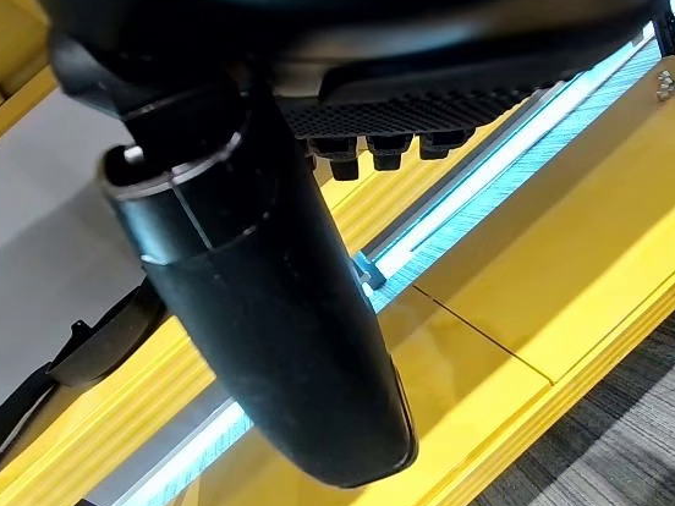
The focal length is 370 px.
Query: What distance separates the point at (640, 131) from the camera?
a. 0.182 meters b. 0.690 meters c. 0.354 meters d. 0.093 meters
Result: b
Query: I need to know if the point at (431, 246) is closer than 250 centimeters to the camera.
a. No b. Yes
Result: b
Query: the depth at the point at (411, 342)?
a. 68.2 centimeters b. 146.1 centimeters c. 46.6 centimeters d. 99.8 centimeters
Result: a
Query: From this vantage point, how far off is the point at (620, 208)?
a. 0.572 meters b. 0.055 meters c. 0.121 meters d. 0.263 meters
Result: a
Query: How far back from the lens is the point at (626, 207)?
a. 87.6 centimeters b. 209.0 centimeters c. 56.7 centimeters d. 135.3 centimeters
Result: c
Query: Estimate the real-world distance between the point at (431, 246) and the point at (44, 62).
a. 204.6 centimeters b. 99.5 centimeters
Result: b
